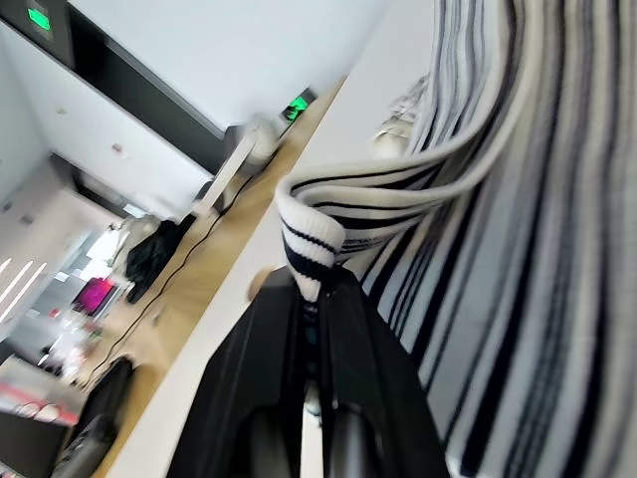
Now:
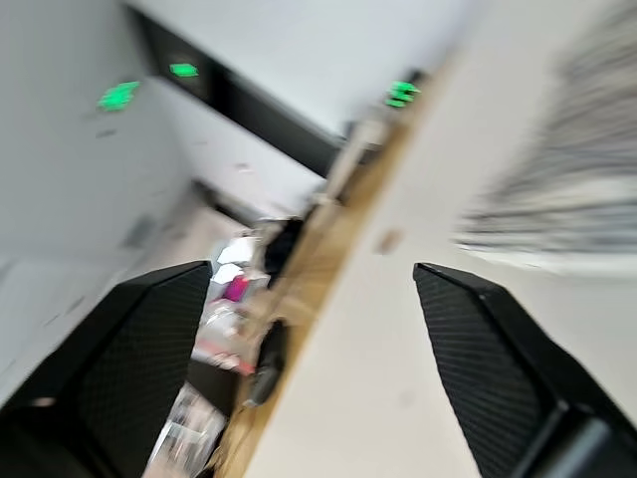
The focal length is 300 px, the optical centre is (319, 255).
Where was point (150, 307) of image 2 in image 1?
on the gripper
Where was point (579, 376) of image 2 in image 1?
on the gripper
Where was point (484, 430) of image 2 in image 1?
on the gripper
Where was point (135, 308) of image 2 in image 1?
on the gripper
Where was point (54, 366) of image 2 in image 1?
on the gripper
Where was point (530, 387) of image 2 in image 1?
on the gripper
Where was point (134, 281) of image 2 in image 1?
on the gripper
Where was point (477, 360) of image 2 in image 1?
on the gripper
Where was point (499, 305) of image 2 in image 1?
on the gripper
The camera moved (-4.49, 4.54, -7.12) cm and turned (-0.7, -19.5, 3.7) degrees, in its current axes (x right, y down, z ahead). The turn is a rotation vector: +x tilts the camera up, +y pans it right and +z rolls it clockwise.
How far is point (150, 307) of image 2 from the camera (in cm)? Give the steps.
Same point in image 1: it moves with the camera, so can't triangulate
Estimated depth: about 6.9 cm
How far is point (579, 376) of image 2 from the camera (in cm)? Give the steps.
Same point in image 1: it moves with the camera, so can't triangulate
Estimated depth: about 4.8 cm
